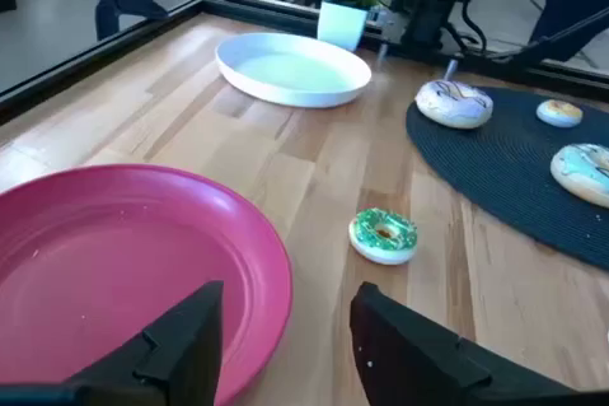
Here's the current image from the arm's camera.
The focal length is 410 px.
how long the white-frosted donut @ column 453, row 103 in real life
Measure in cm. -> 8.1 cm
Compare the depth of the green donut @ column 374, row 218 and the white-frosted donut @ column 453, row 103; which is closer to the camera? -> The green donut
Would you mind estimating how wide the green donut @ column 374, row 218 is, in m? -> 0.044 m
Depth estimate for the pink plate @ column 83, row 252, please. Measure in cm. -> 26.3 cm
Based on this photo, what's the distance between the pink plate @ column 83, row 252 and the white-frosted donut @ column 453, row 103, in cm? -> 40.7 cm
